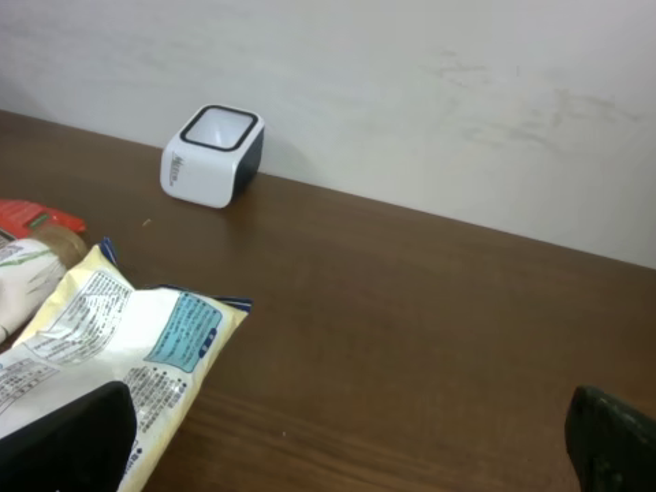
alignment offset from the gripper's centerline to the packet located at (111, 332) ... left 15.5 centimeters and down 10.0 centimeters
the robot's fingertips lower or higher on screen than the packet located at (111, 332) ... lower
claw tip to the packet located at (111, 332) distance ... 24.7 centimeters
